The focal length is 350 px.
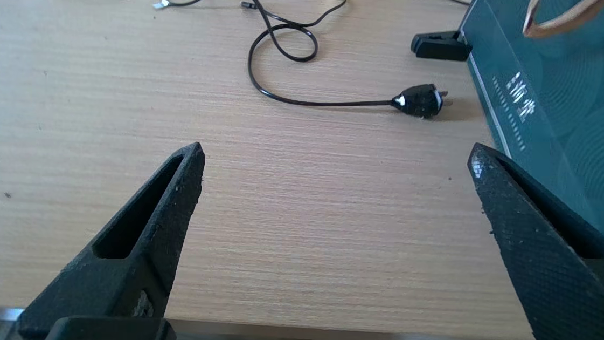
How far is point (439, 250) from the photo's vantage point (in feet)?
0.881

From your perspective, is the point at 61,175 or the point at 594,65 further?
the point at 61,175

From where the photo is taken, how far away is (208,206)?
0.274 metres

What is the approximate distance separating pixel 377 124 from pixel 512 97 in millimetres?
126

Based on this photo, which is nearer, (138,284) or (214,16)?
(138,284)

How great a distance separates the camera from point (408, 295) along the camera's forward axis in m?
0.247

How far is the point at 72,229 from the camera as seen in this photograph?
0.838 ft

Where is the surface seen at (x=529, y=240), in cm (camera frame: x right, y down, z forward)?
(5.7, 1.8, 8.5)

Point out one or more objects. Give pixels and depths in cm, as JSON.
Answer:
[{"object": "dark blue box", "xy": [567, 87], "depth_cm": 25.2}, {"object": "black power plug", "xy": [418, 101], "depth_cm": 32.7}]

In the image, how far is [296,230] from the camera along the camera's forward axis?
0.882 ft

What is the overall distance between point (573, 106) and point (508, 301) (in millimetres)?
151

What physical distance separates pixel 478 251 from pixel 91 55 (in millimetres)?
410

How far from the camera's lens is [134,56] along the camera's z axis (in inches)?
14.19

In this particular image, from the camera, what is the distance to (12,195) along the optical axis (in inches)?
10.50

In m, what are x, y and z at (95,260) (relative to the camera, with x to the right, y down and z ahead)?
(-0.042, 0.018, 0.071)

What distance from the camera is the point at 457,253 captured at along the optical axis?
26.8cm

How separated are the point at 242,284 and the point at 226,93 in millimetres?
186
